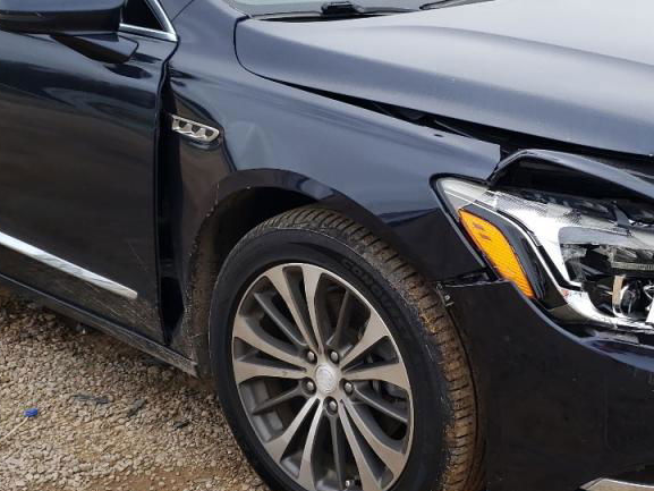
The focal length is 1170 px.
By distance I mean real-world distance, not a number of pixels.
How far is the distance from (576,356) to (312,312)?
678 mm

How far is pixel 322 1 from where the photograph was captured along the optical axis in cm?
309

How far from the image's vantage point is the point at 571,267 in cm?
228

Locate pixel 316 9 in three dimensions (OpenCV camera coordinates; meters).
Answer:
(-0.03, -0.61, 3.04)

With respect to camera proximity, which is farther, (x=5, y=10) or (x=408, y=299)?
(x=5, y=10)

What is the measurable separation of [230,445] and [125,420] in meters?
0.36

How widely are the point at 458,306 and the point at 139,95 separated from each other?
106cm

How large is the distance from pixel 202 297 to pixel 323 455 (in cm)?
51

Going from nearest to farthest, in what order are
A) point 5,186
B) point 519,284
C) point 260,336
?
point 519,284 → point 260,336 → point 5,186

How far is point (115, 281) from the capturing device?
3.22 meters

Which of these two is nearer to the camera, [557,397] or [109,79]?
[557,397]

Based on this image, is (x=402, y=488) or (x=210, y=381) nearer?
(x=402, y=488)

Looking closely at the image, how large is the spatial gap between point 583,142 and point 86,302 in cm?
163

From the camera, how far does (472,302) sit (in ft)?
7.80

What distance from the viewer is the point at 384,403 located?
264cm

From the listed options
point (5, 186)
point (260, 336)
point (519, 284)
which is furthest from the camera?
point (5, 186)

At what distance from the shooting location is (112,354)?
390cm

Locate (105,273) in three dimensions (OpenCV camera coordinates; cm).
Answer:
(-60, 8, 323)

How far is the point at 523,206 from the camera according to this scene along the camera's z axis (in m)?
2.33

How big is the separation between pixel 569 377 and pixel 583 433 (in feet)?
0.40

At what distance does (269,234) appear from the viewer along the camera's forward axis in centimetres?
273

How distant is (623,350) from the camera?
2245 mm

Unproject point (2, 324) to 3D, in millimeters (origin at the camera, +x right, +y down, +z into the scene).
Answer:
(-1131, 275, 4153)
